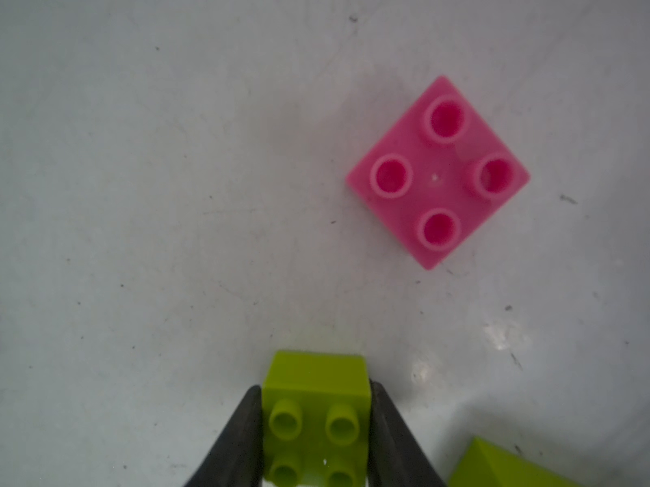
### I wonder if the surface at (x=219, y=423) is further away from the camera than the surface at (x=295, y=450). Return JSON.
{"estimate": true}

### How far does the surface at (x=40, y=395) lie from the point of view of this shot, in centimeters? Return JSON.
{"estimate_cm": 10.8}

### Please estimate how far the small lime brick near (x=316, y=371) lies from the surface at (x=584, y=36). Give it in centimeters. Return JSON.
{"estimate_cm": 11.8}

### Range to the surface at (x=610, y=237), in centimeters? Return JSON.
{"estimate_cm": 8.5}

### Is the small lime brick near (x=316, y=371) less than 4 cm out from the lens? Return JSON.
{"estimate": false}

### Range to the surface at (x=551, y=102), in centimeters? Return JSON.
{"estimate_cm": 8.1}

